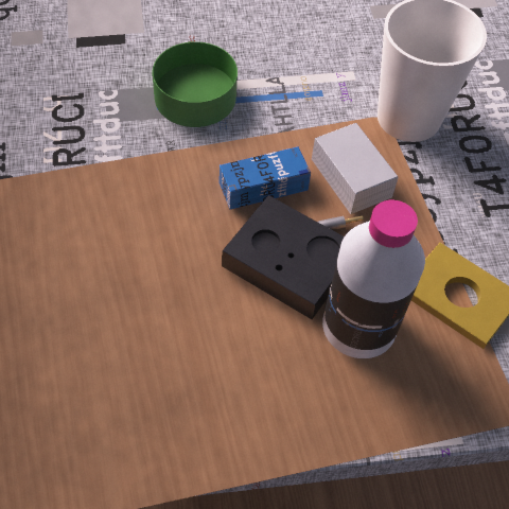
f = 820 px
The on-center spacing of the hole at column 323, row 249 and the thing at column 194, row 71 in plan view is 22.4cm.
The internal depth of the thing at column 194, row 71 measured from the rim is 2.8cm.
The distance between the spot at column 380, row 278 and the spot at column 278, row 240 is 14.4cm.
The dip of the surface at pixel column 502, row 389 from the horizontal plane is 0°.
